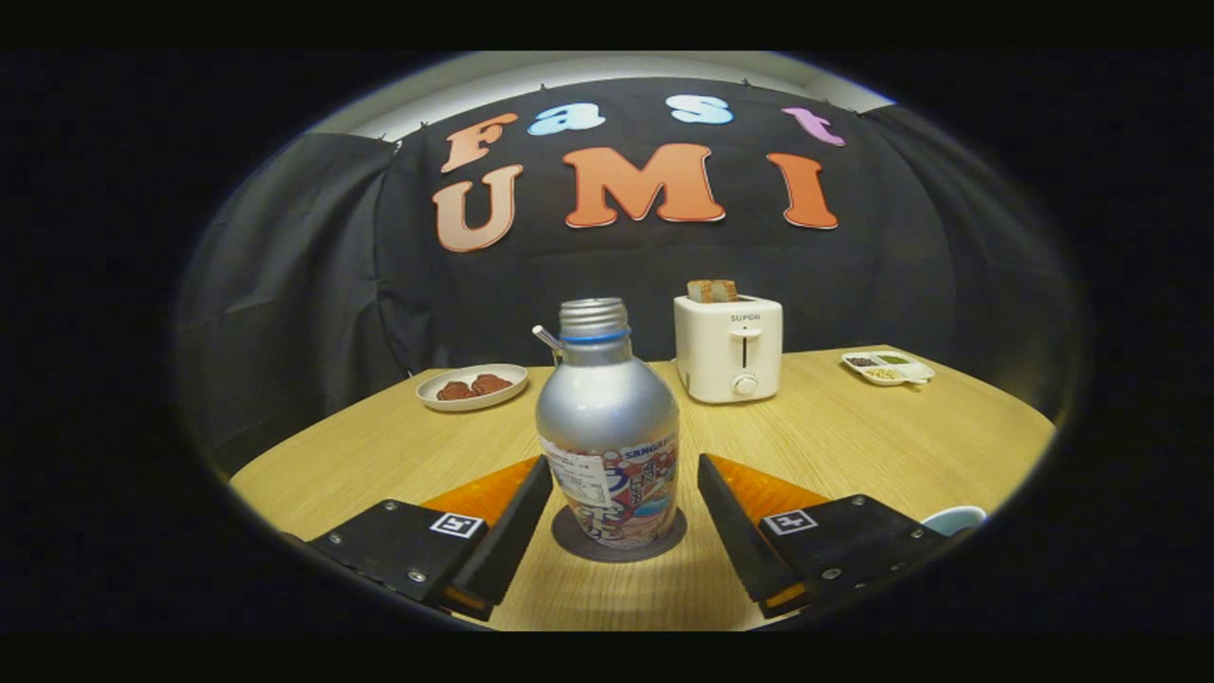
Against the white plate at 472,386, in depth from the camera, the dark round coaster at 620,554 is closer.
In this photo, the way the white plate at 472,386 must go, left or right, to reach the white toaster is right.
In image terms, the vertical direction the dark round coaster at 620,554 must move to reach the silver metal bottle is up.
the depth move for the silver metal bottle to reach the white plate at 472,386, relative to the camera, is farther
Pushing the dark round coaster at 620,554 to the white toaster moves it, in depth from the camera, farther
